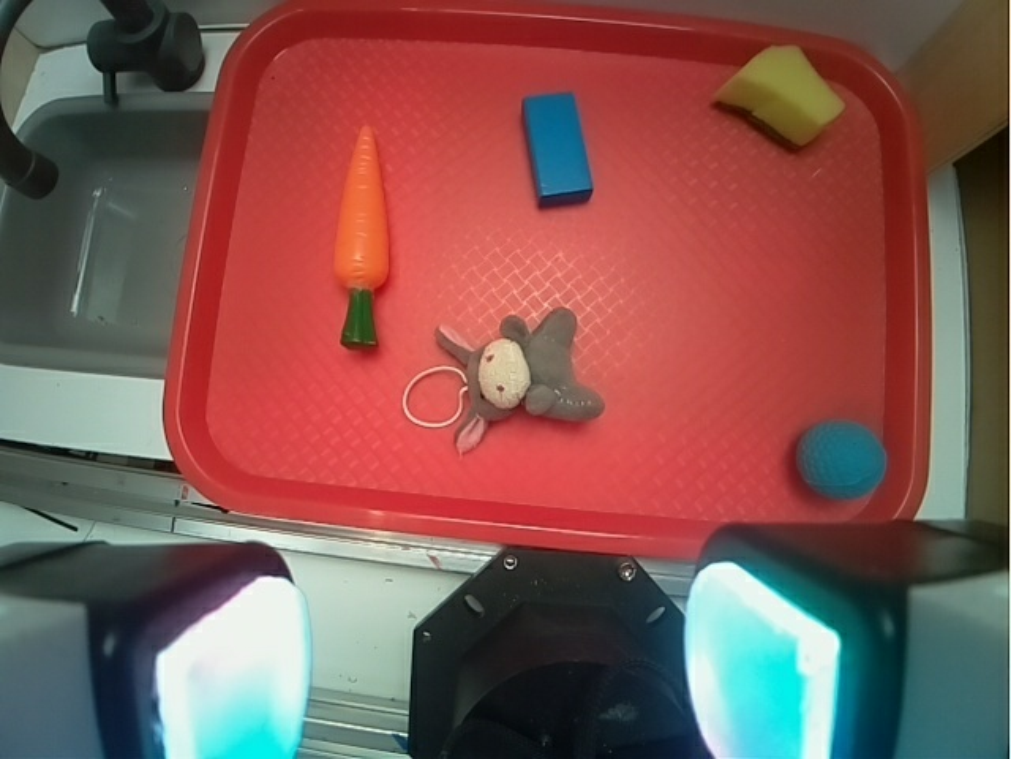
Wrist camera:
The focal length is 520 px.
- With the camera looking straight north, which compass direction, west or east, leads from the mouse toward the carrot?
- West.
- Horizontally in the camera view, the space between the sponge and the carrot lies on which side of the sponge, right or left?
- Left.
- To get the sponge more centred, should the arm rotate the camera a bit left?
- No.
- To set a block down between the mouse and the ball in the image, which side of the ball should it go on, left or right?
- Left.
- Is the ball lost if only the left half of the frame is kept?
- Yes.
